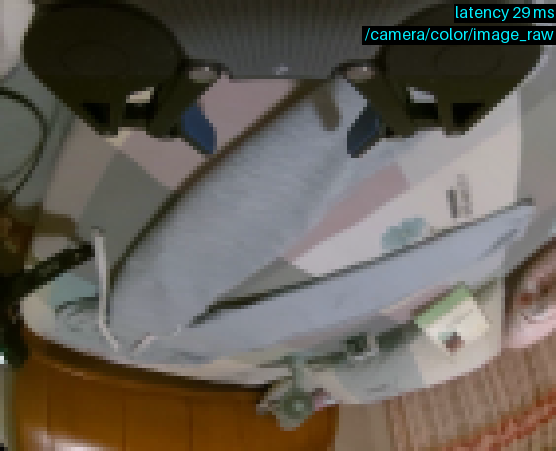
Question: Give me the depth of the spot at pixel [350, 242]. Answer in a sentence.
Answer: The spot at pixel [350, 242] has a depth from the camera of 0.32 m.

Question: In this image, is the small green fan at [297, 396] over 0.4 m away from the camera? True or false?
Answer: true

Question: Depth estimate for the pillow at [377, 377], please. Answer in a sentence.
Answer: Along the camera's viewing axis, the pillow at [377, 377] is 0.67 m out.

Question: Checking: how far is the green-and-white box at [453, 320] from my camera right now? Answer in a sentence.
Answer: The depth at the green-and-white box at [453, 320] is 0.56 m.

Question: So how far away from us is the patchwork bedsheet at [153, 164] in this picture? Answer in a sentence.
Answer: Along the camera's viewing axis, the patchwork bedsheet at [153, 164] is 0.20 m out.

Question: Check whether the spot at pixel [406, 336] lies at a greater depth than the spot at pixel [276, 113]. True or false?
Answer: true

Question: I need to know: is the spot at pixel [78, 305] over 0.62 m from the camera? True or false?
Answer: false

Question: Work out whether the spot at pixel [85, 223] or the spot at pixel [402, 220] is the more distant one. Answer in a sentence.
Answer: Of the spot at pixel [85, 223] and the spot at pixel [402, 220], the more distant from the viewpoint is the spot at pixel [402, 220].

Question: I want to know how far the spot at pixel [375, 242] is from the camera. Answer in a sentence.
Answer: Relative to the camera, the spot at pixel [375, 242] sits at a depth of 0.33 m.

